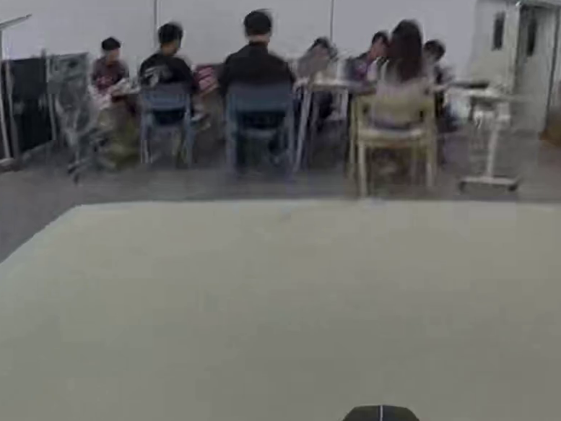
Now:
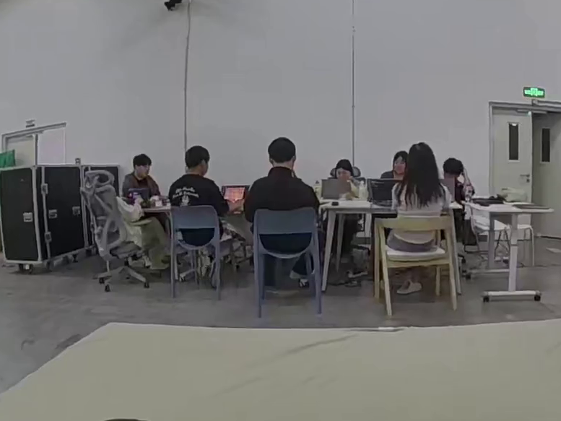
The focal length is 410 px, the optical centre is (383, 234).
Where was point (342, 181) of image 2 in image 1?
[319, 59]
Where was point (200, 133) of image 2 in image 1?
[172, 13]
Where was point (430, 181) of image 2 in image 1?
[412, 60]
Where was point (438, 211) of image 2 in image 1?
[419, 91]
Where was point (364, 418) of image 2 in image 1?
[340, 288]
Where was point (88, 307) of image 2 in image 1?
[57, 199]
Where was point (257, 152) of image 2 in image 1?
[232, 27]
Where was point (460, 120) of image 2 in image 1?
[444, 6]
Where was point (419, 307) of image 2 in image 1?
[395, 187]
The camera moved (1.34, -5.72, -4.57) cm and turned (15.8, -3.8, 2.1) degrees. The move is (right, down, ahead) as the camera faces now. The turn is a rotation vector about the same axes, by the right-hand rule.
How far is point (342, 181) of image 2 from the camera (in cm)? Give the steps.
In image 1: (319, 59)
Lens distortion: too large to triangulate
Depth by eye ≈ 438.6 cm
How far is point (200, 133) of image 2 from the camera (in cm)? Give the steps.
In image 1: (172, 13)
Lens distortion: too large to triangulate
Depth by eye ≈ 567.5 cm
